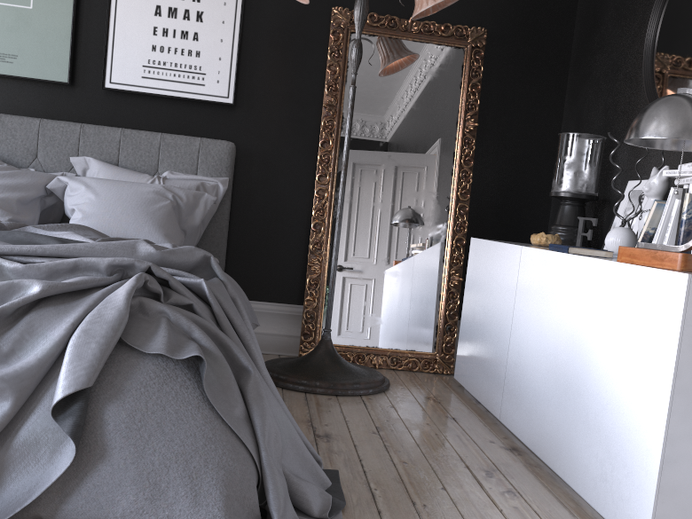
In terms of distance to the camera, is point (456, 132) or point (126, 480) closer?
point (126, 480)

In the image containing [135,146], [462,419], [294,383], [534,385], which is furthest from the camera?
[135,146]

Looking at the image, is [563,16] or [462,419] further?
[563,16]

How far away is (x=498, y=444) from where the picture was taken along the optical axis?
346 cm

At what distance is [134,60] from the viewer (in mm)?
4798

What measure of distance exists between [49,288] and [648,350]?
1792mm

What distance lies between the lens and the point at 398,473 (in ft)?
9.61

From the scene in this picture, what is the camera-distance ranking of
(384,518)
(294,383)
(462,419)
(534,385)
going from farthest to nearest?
(294,383) > (462,419) > (534,385) > (384,518)

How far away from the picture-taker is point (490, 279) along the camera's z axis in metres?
4.12

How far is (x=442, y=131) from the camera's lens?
4981 millimetres

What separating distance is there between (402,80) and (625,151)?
148cm

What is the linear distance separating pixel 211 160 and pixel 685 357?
3.23 m

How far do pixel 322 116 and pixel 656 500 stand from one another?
3.26 metres

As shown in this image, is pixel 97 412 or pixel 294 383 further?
pixel 294 383

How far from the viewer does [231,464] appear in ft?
7.08

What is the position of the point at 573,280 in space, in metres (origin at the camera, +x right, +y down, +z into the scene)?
(0.88, 0.08, 3.02)

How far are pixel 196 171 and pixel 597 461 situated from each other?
118 inches

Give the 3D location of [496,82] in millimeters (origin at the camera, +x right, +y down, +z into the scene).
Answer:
(966, -1137, 5078)

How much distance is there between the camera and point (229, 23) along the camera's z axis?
4837 mm

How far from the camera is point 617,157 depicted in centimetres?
427

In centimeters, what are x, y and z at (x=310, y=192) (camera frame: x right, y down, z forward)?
(-23, -42, 501)

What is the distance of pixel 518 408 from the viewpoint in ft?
11.4

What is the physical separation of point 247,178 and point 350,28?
1123 millimetres
